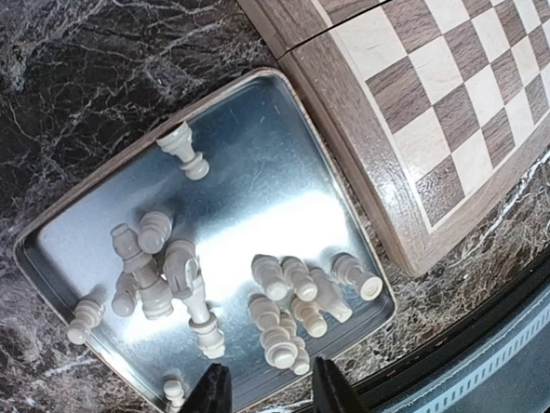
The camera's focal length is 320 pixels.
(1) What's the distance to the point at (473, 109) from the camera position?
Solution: 15.6 centimetres
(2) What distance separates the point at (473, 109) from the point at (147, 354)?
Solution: 24.3 centimetres
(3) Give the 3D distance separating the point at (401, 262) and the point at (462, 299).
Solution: 10.5 centimetres
